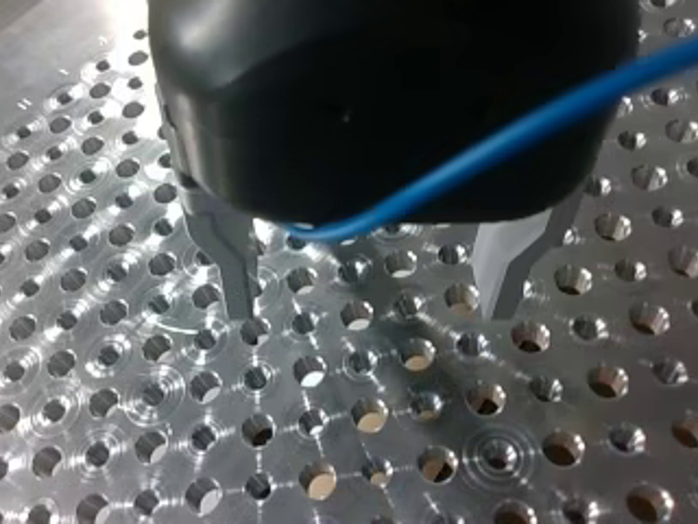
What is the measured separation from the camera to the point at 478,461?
0.153m

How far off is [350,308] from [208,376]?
0.043 m

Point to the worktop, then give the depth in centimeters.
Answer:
[66, 383], 18.1 centimeters

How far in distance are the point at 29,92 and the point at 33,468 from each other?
15.2 cm

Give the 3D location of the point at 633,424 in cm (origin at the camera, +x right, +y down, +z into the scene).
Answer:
(6.4, 3.7, 15.3)

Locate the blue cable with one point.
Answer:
(456, 164)

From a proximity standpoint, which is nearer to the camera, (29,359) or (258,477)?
(258,477)

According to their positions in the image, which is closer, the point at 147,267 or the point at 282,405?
the point at 282,405

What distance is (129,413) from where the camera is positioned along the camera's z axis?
0.173m

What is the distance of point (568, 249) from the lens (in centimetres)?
18.1

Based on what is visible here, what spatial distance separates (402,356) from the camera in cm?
17.1

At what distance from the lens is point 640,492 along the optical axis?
0.480 feet

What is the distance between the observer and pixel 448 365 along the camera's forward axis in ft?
0.549

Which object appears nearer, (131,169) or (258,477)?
(258,477)

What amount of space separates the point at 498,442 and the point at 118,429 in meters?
0.096

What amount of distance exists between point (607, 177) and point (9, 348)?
0.178 meters

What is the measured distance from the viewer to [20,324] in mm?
195

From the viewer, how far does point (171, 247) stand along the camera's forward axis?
0.661ft

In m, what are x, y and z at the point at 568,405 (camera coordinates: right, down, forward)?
(0.051, 0.034, 0.158)
